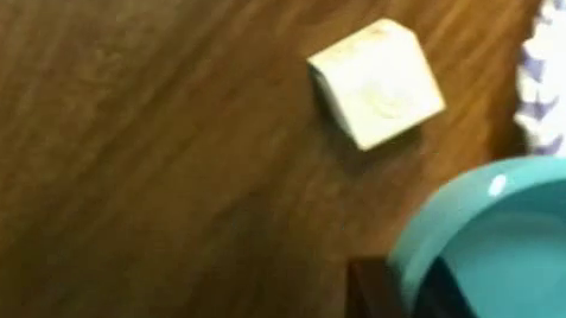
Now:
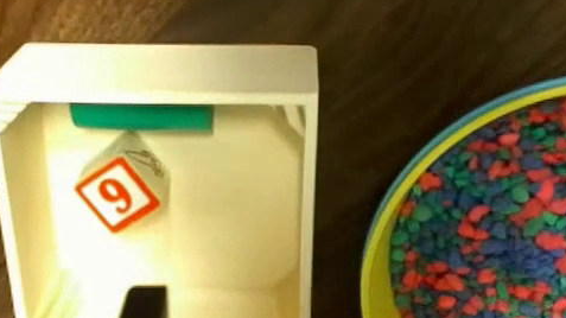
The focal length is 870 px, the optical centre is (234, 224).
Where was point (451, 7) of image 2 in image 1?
[223, 316]
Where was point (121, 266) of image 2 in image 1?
out of view
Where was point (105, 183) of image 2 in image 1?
out of view
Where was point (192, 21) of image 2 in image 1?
out of view
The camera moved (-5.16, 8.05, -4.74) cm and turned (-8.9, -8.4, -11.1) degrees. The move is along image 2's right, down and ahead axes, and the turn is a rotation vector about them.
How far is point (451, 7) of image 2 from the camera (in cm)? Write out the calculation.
Same point in image 1: (223, 316)
Lens distortion: small
With the camera's turn undone = (223, 316) rotated by (8.9, 8.4, 11.1) degrees = (346, 190)
Disparity in y = 190 - 7 = 183 px
Pixels from centre = 190 - 224 = -34 px
Depth = (focal length * move down - pixels from centre * move ahead) / disparity = (870 * 8.05 - (-34) * (-4.74)) / 183 = (7003.5 - 161.16) / 183 = 6842.34 / 183 = 37.4 cm
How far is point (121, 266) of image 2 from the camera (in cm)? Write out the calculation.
Same point in image 1: out of view, so can't triangulate
Estimated depth ~ 44.2 cm
